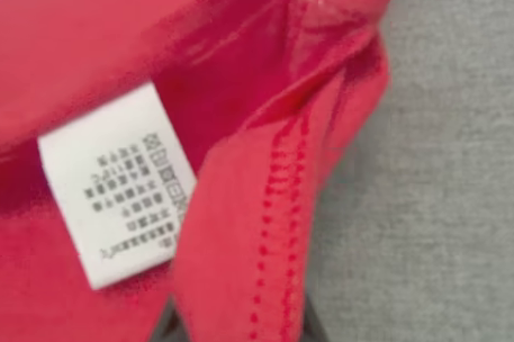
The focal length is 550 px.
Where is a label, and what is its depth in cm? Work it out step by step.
Location: (114, 156)
Edges: (91, 111), (156, 264)
Apparent size = √((156 − 91)² + (264 − 111)²) = 166 px
True size ≈ 3.1 cm
Depth = focal length × true size ÷ apparent size = 550 × 3.1 ÷ 166 = 10.3 cm
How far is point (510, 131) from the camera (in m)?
0.120
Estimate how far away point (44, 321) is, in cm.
11.0
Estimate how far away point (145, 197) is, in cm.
9.9
